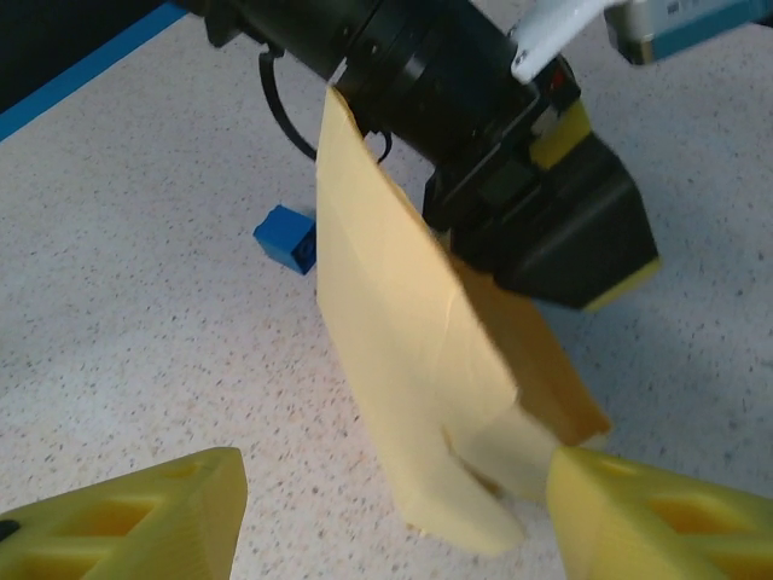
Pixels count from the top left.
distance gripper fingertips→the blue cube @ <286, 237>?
The fingertips are 10.7 inches from the blue cube @ <286, 237>.
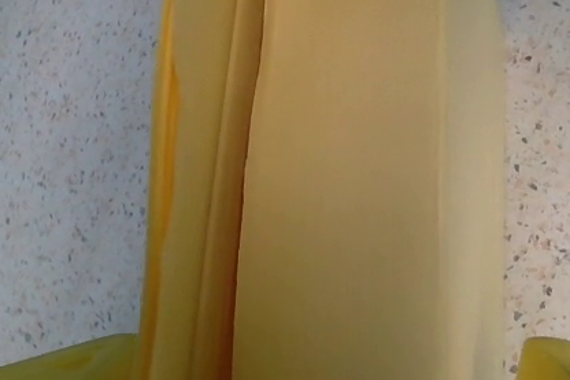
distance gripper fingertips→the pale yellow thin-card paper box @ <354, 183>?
The fingertips are 1.3 inches from the pale yellow thin-card paper box @ <354, 183>.
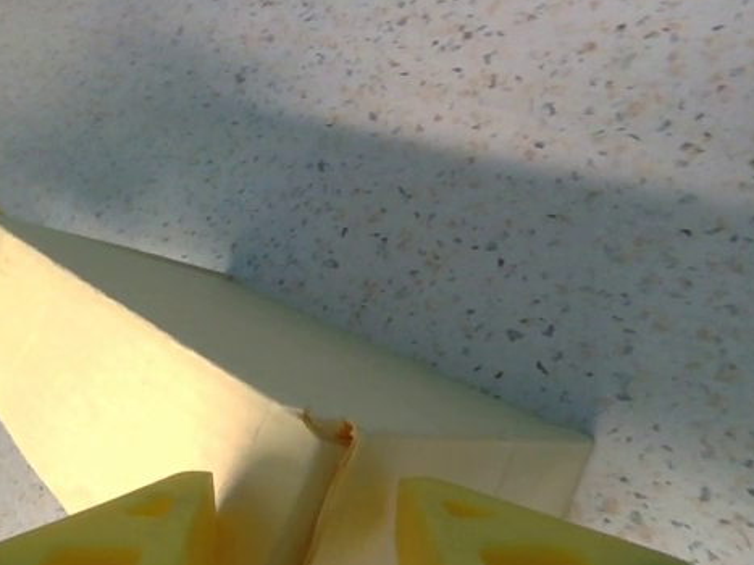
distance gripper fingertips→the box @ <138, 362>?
The fingertips are 1.7 inches from the box @ <138, 362>.
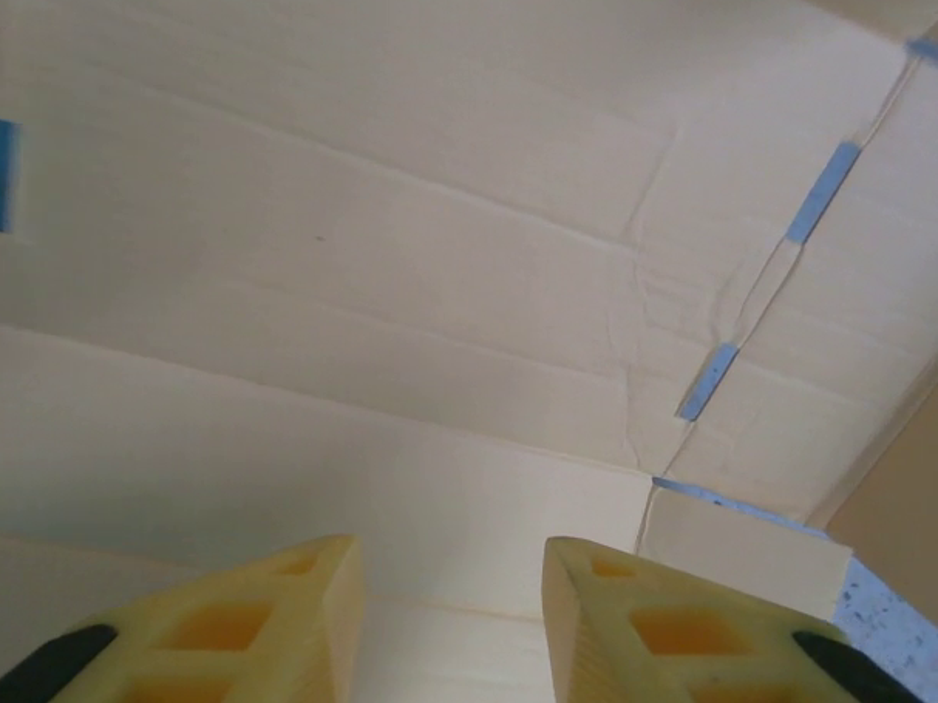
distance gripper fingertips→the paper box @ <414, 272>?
The fingertips are 2.2 inches from the paper box @ <414, 272>.
